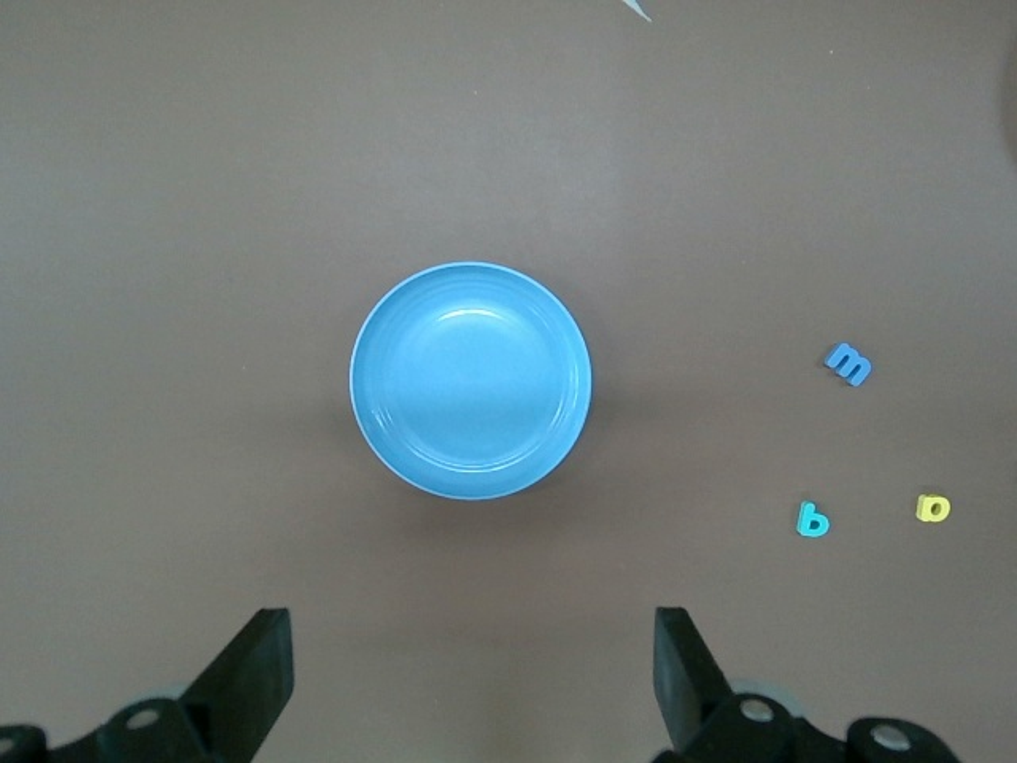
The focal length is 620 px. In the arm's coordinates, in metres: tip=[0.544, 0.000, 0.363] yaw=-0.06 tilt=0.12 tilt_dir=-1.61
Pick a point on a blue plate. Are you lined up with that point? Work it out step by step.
Blue plate: at (472, 383)
Where the gripper would land: (500, 373)
Offset right in the picture ≈ -0.024 m
Offset up in the picture ≈ -0.008 m
Picture right, in the arm's axes = (cos(yaw), sin(yaw)) = (cos(-0.06), sin(-0.06)) = (0.998, -0.060)
Picture up, in the arm's axes = (-sin(yaw), cos(yaw)) = (0.060, 0.998)
Move = offset right * picture right + offset up * picture up = -0.024 * (0.998, -0.060) + (-0.008) * (0.060, 0.998) = (-0.024, -0.007) m
Goal = tip + move = (0.544, 0.000) + (-0.024, -0.007) = (0.520, -0.007) m
Length of the move = sqrt((-0.024)^2 + (-0.007)^2) = 0.025 m
Lined up (within 0.02 m)? 0.025 >= 0.02, so no
